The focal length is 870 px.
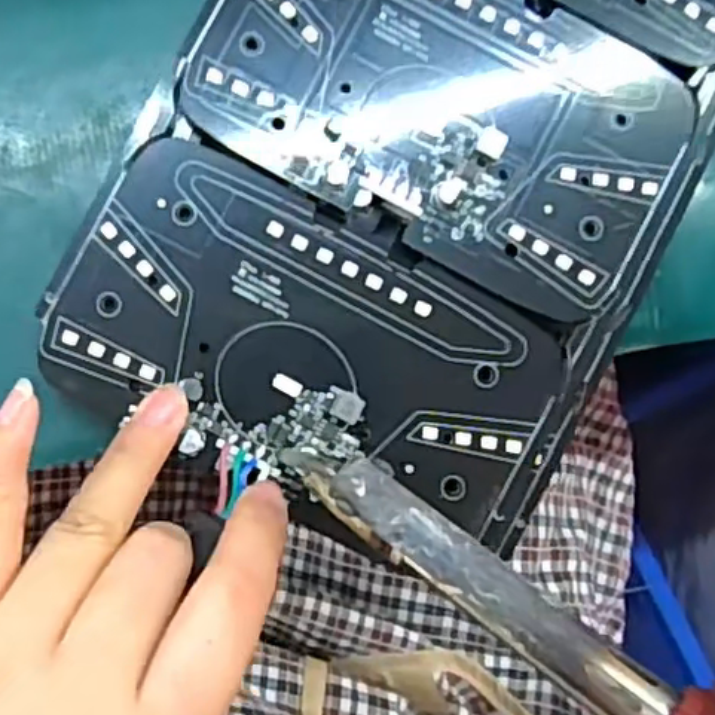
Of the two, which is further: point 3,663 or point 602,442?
point 602,442

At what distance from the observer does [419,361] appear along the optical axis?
0.237 meters

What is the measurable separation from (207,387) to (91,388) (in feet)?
0.103

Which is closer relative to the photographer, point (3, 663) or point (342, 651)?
point (3, 663)

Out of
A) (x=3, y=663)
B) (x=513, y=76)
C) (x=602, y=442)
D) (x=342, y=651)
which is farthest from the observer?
(x=602, y=442)

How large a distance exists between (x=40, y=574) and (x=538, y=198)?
16.1 cm

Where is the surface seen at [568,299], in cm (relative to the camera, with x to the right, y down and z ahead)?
(5.6, -1.6, 24.3)

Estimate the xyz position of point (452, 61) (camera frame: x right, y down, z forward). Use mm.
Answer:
(25, -81, 241)

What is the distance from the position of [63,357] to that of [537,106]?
0.477 feet

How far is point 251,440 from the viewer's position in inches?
9.06

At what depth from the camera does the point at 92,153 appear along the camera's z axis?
0.785ft

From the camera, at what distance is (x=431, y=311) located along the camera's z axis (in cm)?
23.8

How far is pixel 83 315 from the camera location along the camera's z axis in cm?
22.5

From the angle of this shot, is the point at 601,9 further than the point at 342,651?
No

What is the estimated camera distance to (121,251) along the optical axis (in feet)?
0.741

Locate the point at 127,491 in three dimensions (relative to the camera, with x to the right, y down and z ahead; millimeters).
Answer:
(-57, 33, 208)

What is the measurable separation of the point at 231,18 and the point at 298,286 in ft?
0.245

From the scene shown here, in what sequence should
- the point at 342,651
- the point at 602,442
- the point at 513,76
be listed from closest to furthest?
the point at 513,76
the point at 342,651
the point at 602,442

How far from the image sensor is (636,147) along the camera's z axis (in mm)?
250

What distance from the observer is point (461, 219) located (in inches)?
9.42

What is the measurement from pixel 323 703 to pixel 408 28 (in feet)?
0.777

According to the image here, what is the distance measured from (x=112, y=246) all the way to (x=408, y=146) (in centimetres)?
8.4

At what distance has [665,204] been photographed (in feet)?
0.830
